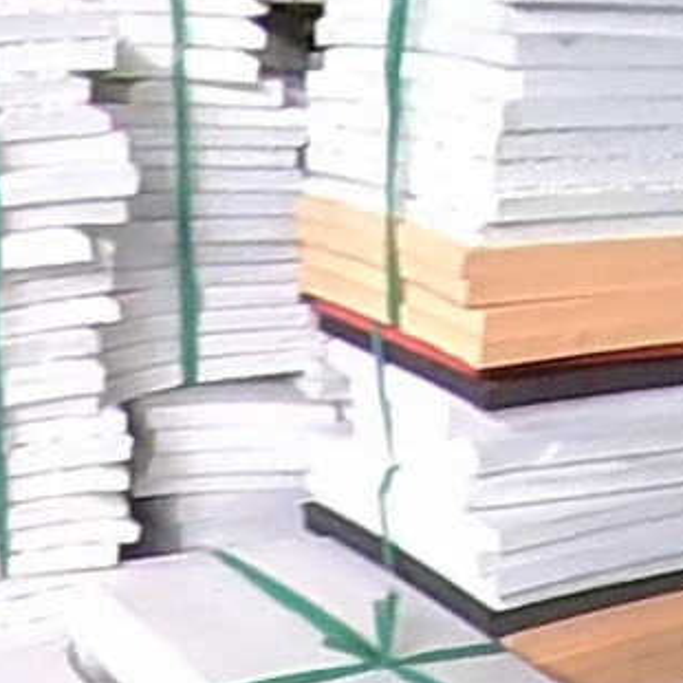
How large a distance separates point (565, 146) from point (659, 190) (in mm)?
52

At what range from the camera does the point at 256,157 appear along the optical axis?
69.1 cm

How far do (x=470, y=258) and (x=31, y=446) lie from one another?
199 millimetres

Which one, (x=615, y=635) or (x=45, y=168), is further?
(x=615, y=635)

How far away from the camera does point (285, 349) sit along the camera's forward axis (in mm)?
715

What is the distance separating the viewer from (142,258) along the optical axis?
0.675 meters

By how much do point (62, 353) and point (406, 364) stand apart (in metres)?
0.148

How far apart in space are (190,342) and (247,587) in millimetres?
136

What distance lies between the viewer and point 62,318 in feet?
1.950

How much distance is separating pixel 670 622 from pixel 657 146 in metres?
0.215

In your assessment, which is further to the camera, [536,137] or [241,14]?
[241,14]

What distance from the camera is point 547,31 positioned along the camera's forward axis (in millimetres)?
547

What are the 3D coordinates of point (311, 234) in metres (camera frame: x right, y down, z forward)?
(-0.014, -0.051, 0.680)

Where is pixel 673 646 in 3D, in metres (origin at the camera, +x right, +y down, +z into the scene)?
(0.152, 0.140, 0.639)

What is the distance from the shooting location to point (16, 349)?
583 millimetres

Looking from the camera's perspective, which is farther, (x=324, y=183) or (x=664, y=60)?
(x=324, y=183)

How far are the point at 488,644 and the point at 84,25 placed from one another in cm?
29.6

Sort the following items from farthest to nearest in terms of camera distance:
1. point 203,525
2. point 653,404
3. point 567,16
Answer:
point 203,525 > point 653,404 > point 567,16

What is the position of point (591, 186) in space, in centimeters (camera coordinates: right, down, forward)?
(10.0, -6.2, 57.2)

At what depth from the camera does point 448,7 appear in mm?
578

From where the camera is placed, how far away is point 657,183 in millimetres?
589

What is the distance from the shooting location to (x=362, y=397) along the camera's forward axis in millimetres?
664

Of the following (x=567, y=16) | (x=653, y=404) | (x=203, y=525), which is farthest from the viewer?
(x=203, y=525)
